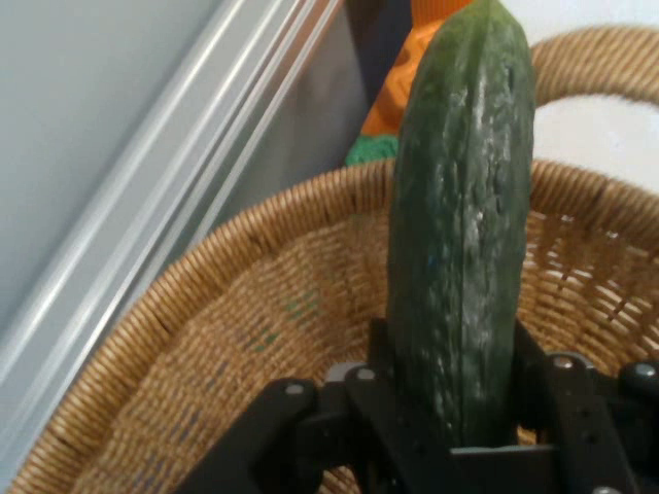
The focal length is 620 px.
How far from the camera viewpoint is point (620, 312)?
0.791 feet

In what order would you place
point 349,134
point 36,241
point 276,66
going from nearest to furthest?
point 36,241
point 276,66
point 349,134

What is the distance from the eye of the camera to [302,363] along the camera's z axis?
264mm

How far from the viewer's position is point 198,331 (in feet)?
0.775

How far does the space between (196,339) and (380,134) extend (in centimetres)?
43.3

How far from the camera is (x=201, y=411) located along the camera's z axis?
0.245 metres

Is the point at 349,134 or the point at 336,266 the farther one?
the point at 349,134

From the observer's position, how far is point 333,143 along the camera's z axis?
75.9 cm

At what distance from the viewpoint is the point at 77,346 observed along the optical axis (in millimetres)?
363

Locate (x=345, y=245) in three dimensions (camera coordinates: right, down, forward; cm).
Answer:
(0.6, 0.0, 25.0)

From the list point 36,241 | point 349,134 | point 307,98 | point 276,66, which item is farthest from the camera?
point 349,134

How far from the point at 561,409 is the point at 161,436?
16.5 centimetres

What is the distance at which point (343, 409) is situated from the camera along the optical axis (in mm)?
132

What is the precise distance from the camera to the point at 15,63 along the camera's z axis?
350 mm

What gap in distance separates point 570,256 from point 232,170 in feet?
0.869

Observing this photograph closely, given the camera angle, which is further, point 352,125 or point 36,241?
point 352,125

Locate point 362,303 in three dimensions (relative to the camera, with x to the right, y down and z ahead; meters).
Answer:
(0.014, 0.024, 0.262)

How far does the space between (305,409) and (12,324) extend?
0.314 m

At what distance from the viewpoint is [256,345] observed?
254 mm

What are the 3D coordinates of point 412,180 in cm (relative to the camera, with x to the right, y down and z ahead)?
(1.9, -1.5, 14.2)

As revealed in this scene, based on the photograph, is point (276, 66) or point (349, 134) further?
point (349, 134)

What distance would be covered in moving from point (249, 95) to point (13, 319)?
213mm

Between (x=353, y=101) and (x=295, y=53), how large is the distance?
1.005 ft
